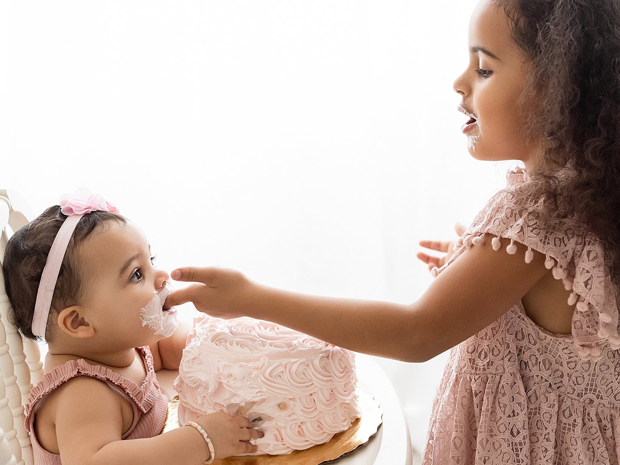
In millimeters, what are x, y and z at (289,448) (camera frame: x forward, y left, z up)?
(995, 24, -246)

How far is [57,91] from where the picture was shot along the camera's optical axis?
1.79 meters

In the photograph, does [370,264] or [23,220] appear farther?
[370,264]

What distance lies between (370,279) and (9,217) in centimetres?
103

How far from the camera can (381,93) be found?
6.17 ft

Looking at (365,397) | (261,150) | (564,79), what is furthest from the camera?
(261,150)

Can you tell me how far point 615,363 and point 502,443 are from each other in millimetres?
171

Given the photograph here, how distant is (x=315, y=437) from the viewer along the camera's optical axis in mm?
1004

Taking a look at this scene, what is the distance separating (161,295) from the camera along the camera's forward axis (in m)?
1.05

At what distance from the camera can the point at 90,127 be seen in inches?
71.3

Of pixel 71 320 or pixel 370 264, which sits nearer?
pixel 71 320

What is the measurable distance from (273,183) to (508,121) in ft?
3.12

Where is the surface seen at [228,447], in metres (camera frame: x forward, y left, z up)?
(0.95, 0.09, -0.23)

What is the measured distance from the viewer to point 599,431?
109 cm

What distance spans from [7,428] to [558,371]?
0.65m

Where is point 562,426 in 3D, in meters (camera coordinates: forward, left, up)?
(1.08, -0.31, -0.24)

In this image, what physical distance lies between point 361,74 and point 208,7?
342 millimetres

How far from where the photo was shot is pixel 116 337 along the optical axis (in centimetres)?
105

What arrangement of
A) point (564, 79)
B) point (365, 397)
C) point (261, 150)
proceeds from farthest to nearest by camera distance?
1. point (261, 150)
2. point (365, 397)
3. point (564, 79)

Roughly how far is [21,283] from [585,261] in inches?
25.7

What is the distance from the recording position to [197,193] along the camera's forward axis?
1896mm

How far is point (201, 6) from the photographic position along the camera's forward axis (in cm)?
177

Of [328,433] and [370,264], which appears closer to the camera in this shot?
[328,433]
